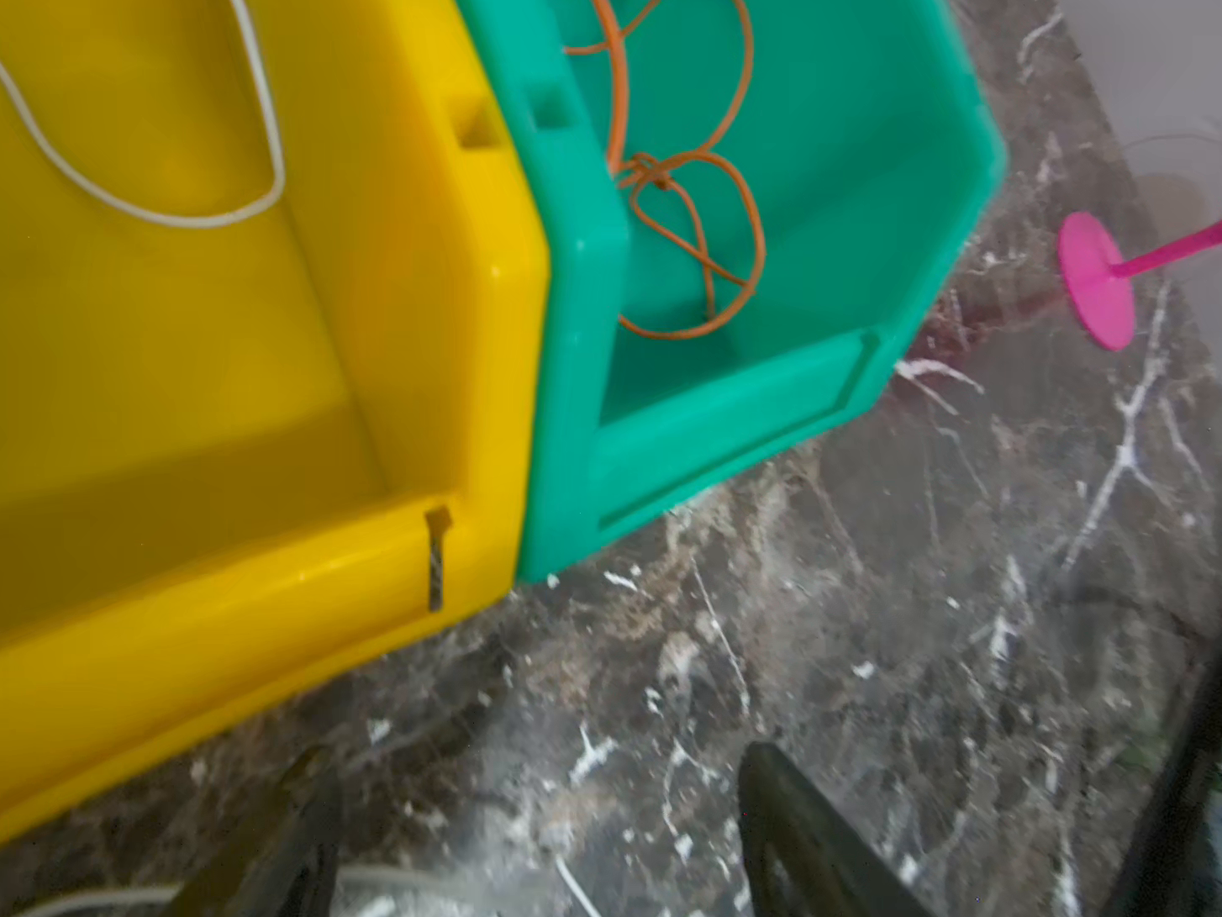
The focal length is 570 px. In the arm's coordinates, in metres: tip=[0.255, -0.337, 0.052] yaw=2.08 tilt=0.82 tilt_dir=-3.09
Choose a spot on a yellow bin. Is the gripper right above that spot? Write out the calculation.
Yellow bin: pixel (135, 467)
Spot straight below the gripper: (466, 732)
Offset right in the image ≈ -0.070 m
Offset up in the image ≈ 0.051 m
Image right, in the arm's axes = (cos(yaw), sin(yaw)) = (cos(2.08), sin(2.08)) = (-0.487, 0.873)
Image up, in the arm's axes = (-sin(yaw), cos(yaw)) = (-0.873, -0.487)
Move = offset right × image right + offset up × image up = -0.070 × (-0.487, 0.873) + 0.051 × (-0.873, -0.487) = (-0.010, -0.086) m
New position = tip + move = (0.255, -0.337) + (-0.010, -0.086) = (0.245, -0.423) m
Distance to move = √((-0.010)² + (-0.086)²) = 0.087 m
Lined up (within 0.02 m)? 0.087 ≥ 0.02, so no
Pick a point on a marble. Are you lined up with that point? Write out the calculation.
Marble: pixel (936, 600)
Spot straight below the gripper: (466, 732)
Offset right in the image ≈ 0.181 m
Offset up in the image ≈ 0.029 m
Image right, in the arm's axes = (cos(yaw), sin(yaw)) = (cos(2.08), sin(2.08)) = (-0.487, 0.873)
Image up, in the arm's axes = (-sin(yaw), cos(yaw)) = (-0.873, -0.487)
Move = offset right × image right + offset up × image up = 0.181 × (-0.487, 0.873) + 0.029 × (-0.873, -0.487) = (-0.113, 0.144) m
New position = tip + move = (0.255, -0.337) + (-0.113, 0.144) = (0.142, -0.193) m
Distance to move = √((-0.113)² + 0.144²) = 0.183 m
Lined up (within 0.02 m)? 0.183 ≥ 0.02, so no
